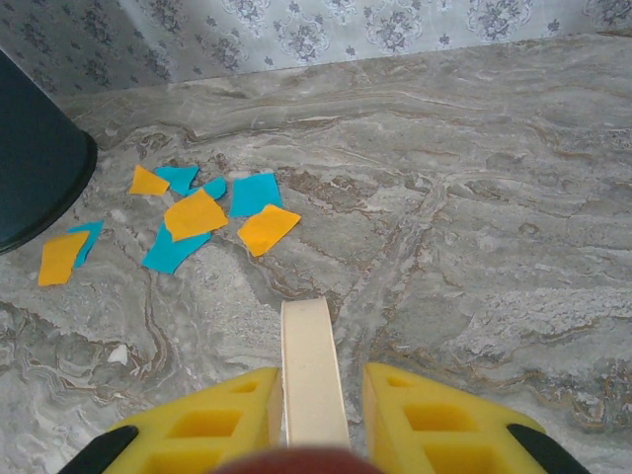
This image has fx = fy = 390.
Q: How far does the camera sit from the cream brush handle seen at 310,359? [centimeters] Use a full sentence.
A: The camera sees the cream brush handle seen at 310,359 at a depth of 15.5 cm.
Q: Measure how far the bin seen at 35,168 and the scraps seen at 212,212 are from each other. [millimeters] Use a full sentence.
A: distance from the bin seen at 35,168 to the scraps seen at 212,212 is roughly 229 mm
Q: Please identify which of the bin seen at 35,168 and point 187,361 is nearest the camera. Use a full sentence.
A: Between the bin seen at 35,168 and point 187,361, the one closer to the camera is point 187,361.
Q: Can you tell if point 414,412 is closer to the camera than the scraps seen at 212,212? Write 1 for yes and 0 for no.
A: 1
